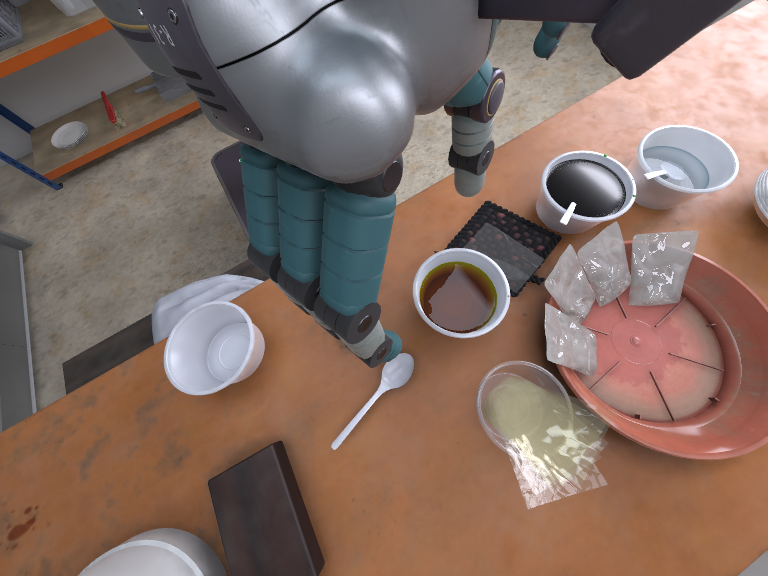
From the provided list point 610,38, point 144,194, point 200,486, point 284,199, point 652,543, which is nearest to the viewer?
point 610,38

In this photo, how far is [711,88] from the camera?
0.489 meters

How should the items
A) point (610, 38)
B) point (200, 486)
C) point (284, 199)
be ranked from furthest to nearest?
1. point (200, 486)
2. point (284, 199)
3. point (610, 38)

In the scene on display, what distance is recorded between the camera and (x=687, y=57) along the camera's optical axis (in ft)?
1.703

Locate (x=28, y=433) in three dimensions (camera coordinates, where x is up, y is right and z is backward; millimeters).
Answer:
(-207, -506, -394)

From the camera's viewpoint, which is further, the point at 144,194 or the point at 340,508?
the point at 144,194

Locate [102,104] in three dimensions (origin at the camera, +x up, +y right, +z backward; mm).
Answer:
(1127, -1729, -1699)

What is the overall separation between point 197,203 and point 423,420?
1.662 metres

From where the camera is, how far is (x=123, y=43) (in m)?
1.603

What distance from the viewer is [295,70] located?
0.081 metres

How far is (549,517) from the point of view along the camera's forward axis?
30.6 cm

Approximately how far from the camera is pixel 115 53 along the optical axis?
161.7cm

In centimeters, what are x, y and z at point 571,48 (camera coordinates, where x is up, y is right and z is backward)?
(139.8, 109.4, -161.4)

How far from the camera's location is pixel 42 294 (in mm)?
1374

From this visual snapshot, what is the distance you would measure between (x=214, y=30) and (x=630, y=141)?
631 millimetres

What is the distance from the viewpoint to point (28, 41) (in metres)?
1.208

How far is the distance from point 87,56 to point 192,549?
8.257 feet

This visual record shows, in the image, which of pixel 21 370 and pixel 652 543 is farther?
pixel 21 370

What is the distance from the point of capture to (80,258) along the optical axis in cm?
142.9

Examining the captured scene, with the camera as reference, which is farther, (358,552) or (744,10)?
(744,10)

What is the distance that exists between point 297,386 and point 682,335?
506mm

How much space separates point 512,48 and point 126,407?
7.694 ft

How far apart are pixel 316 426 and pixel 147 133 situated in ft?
7.367
